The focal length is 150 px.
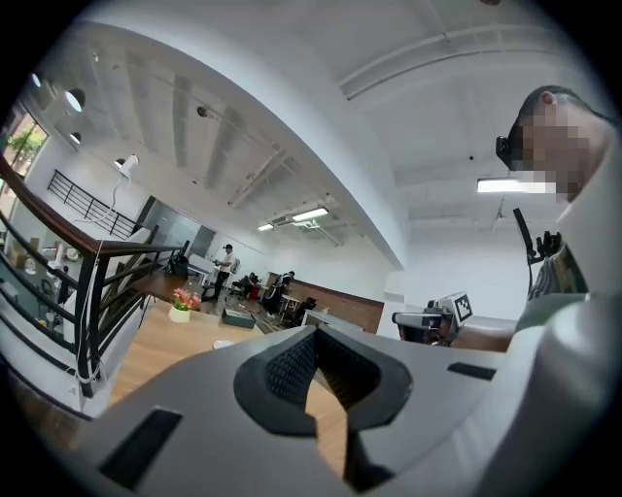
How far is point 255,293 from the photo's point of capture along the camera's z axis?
5.802 m

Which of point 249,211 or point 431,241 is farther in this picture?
point 249,211

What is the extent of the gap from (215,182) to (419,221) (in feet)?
20.764

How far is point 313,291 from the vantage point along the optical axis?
4485 mm

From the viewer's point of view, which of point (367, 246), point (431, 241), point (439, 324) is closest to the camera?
point (439, 324)

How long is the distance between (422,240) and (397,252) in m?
1.061

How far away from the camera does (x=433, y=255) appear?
8.135ft

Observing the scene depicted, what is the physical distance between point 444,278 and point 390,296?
1.120 metres

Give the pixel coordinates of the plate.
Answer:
(222, 345)

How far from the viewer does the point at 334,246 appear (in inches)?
179.17

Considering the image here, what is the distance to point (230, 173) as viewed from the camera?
12.517ft

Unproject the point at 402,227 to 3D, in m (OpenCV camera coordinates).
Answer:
(1.678, -0.447, 2.518)

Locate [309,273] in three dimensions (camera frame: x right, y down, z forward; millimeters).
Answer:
(-136, 731, 4835)

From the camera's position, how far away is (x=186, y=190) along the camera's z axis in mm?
4608

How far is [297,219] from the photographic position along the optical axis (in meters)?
3.733

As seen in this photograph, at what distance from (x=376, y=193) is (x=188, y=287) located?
8.324 ft

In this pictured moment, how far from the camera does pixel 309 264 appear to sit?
16.378ft

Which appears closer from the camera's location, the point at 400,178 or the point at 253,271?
the point at 400,178
